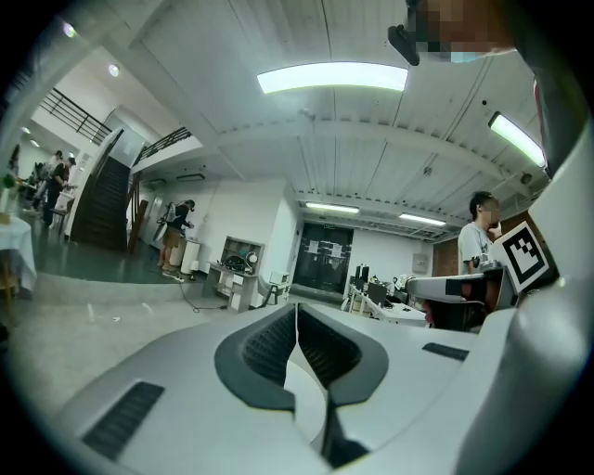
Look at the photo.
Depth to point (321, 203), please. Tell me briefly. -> 11.3 ft from the camera.
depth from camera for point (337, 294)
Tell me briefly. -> Maybe 16.4 ft.
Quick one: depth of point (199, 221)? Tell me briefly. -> Point (199, 221) sits about 11.4 ft away.
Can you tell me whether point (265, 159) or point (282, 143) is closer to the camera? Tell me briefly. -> Pretty sure it's point (282, 143).
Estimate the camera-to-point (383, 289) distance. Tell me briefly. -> Point (383, 289) sits about 5.1 ft away.
